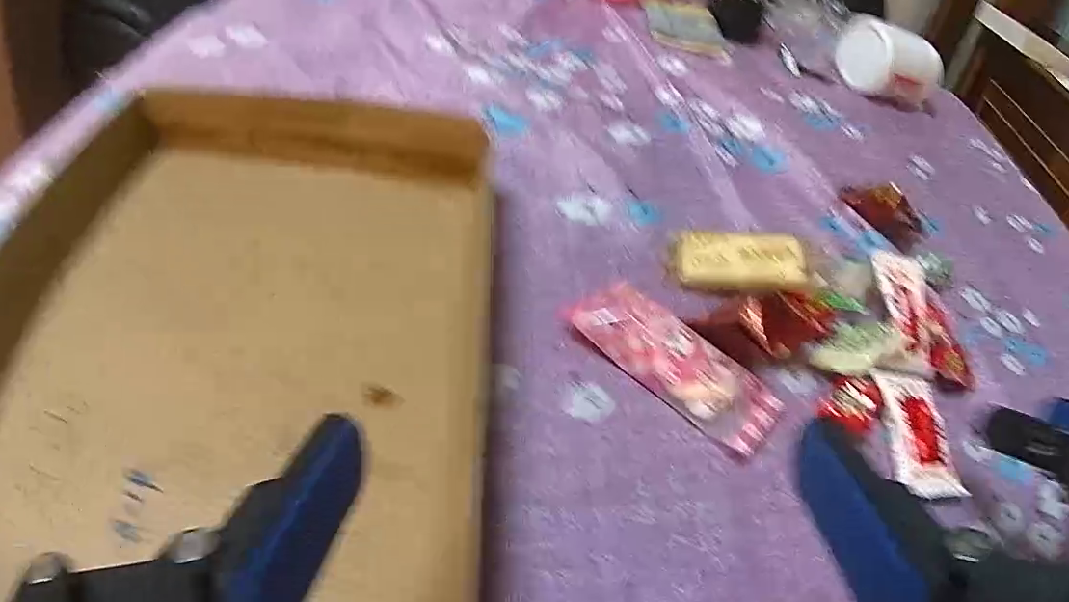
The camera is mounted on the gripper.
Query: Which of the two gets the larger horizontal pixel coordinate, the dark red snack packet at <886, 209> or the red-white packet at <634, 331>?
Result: the dark red snack packet
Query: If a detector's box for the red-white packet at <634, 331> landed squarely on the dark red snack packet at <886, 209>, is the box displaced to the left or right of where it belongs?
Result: right
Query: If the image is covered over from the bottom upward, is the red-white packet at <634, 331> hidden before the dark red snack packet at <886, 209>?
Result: yes
